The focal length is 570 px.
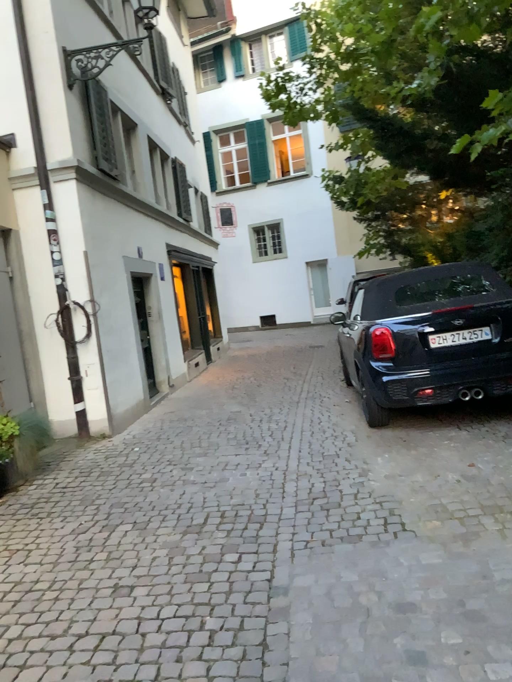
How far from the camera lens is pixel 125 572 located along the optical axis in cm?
297

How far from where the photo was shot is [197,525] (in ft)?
11.5

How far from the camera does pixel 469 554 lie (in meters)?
2.73

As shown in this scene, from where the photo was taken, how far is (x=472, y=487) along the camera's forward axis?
3.52 metres

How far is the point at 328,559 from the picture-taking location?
2.87 metres

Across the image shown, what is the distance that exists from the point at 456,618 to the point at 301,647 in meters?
0.62

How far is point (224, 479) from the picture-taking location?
4.33 metres

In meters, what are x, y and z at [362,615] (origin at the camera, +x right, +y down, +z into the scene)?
(0.44, 1.16, 2.34)

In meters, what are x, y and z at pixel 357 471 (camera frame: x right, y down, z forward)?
(0.74, 1.00, 4.13)

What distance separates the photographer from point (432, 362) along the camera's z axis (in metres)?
4.95

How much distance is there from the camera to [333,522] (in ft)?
10.9

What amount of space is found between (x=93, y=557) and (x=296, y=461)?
1876 mm

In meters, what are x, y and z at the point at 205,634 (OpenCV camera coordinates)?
(-0.21, 1.25, 2.38)

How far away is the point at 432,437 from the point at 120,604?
2.91 metres

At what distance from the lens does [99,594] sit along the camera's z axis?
278 cm
